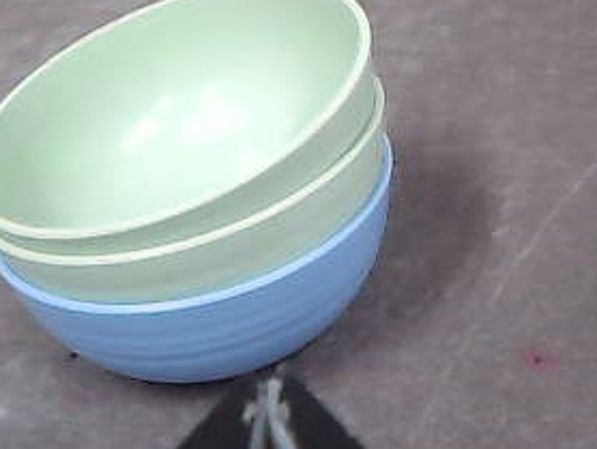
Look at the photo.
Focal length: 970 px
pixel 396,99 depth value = 45.6 centimeters
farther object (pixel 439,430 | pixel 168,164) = pixel 168,164
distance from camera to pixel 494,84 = 45.0 centimeters
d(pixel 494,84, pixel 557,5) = 8.8 centimeters
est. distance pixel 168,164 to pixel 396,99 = 12.7 centimeters
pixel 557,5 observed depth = 50.8 centimeters
